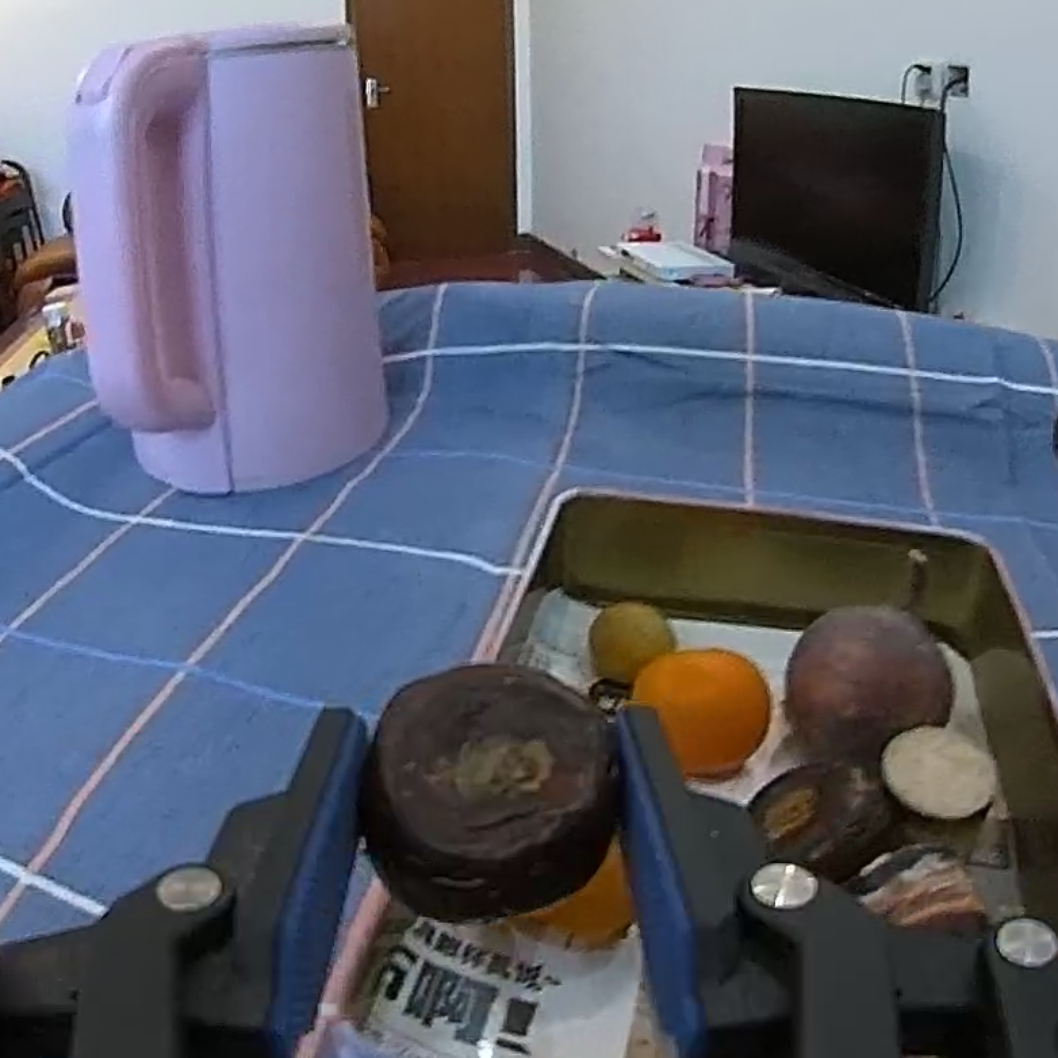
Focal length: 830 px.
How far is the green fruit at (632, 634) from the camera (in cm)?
25.4
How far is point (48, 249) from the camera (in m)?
2.954
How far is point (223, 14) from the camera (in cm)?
336.0
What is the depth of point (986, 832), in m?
0.186
